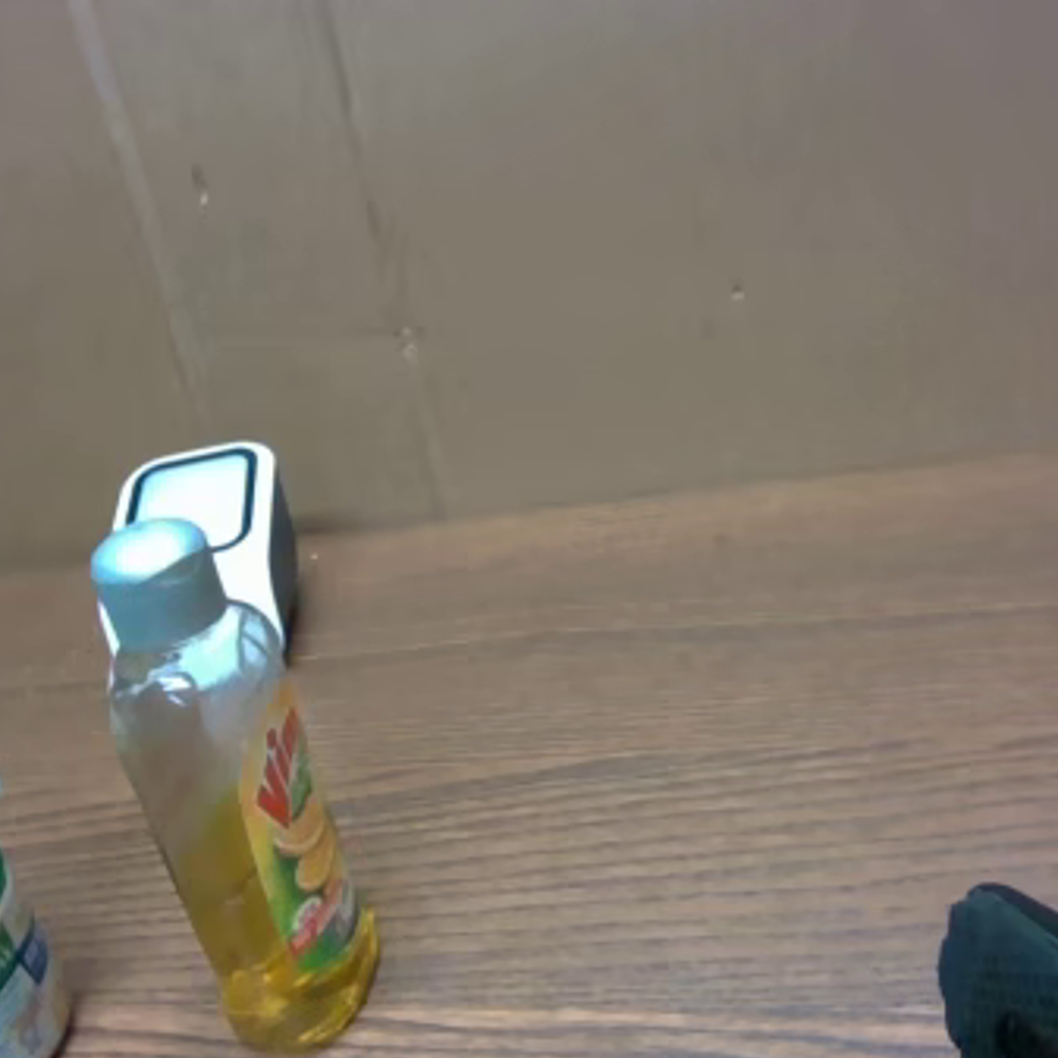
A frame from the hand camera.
To grasp the bottle at <205, 720>, what opening width is needed (millimeters)? Roughly is fine. Tell me briefly.
Answer:
45 mm or so.
Please tell me the depth of the bottle at <205, 720> as seen from the camera. Measure in millimeters. Roughly is fine. Tell me briefly.
Answer:
262 mm.
